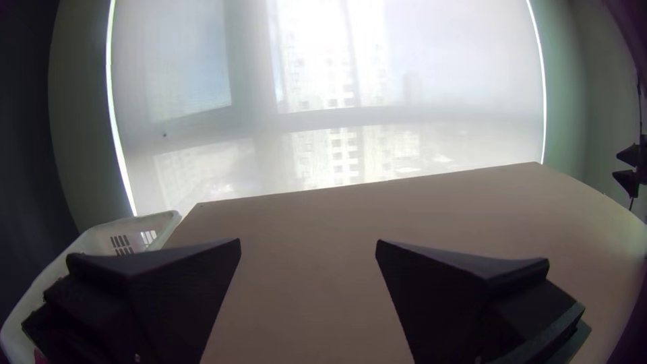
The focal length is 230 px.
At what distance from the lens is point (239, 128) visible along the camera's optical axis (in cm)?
64.7

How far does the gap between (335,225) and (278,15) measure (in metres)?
0.600

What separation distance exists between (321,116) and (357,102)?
0.375 feet

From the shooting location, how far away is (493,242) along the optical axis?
0.256 m

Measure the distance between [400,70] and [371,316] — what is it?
670mm

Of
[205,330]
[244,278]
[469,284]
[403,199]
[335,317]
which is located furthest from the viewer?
[403,199]

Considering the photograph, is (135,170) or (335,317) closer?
(335,317)

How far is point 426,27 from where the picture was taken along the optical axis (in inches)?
21.83

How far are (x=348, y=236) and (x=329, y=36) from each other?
56.0 cm

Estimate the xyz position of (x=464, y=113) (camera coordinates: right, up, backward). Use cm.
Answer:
(54.9, 25.6, -65.2)

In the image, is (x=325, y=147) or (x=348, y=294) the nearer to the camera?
(x=348, y=294)

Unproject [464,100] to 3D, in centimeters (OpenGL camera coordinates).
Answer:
(55.0, 30.0, -63.7)

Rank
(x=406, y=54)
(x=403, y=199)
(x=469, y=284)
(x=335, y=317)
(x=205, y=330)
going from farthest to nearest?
(x=406, y=54)
(x=403, y=199)
(x=335, y=317)
(x=205, y=330)
(x=469, y=284)

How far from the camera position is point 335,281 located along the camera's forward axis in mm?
252

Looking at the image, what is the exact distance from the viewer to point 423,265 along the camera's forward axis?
6.8cm

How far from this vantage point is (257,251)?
0.324 metres

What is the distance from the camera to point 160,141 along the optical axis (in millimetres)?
640

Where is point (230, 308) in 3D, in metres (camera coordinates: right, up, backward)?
(-0.084, -0.133, -0.220)

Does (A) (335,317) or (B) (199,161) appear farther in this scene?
(B) (199,161)

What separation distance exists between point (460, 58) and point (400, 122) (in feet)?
1.166

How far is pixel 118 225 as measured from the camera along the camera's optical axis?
481 millimetres

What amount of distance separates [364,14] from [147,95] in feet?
2.388

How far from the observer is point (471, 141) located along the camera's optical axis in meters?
0.685
